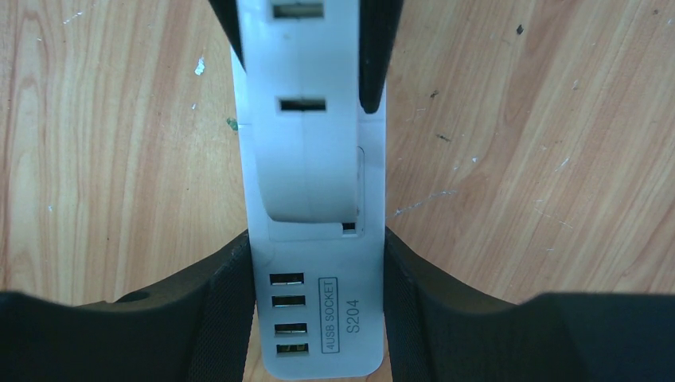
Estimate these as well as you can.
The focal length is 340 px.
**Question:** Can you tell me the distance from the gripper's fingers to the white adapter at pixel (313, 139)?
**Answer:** about 8.9 cm

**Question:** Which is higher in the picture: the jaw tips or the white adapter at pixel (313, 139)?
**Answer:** the white adapter at pixel (313, 139)

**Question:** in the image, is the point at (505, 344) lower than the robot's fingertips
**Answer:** yes

